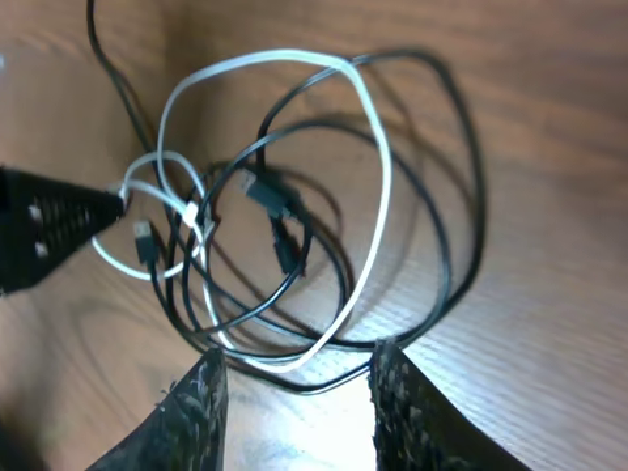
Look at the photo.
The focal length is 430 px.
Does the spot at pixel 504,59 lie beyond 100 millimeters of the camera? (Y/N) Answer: Y
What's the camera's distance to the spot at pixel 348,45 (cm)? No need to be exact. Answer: 25 centimeters or so.
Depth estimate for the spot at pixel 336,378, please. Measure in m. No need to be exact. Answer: Looks like 0.24 meters.
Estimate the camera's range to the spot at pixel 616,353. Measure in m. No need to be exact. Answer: Depth: 0.18 meters.
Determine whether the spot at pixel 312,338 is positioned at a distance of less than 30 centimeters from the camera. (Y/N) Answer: Y
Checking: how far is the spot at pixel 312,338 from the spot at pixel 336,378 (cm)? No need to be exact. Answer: Approximately 3 centimeters.
